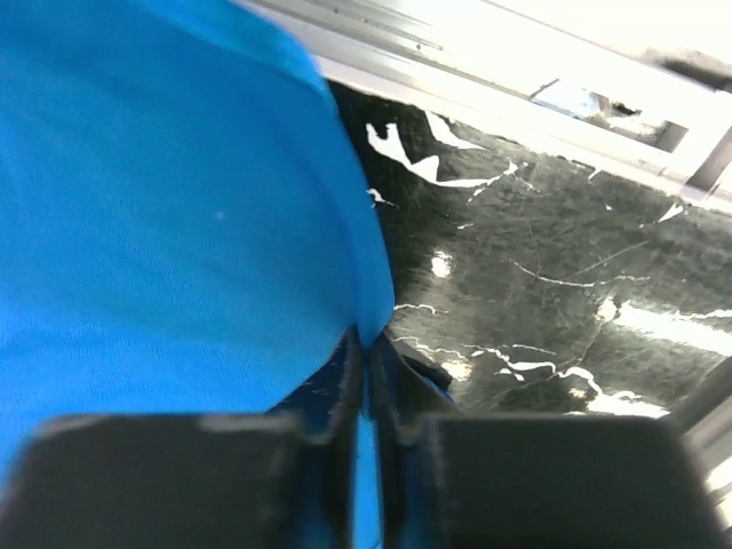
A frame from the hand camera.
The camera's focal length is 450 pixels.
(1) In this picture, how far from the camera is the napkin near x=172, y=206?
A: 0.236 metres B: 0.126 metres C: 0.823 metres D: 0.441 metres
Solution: B
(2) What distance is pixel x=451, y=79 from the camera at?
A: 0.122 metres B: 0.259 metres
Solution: A
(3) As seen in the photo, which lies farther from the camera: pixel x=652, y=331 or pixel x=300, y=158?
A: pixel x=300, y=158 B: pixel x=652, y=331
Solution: B
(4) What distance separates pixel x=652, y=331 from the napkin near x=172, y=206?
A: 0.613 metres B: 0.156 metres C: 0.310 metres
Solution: B
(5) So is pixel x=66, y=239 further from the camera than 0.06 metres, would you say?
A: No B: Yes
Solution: B
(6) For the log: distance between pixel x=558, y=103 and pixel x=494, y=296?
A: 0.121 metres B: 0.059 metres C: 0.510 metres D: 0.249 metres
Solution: B
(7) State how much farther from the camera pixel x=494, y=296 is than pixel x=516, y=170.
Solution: 0.024 metres.
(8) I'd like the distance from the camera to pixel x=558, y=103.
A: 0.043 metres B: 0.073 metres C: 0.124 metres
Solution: C
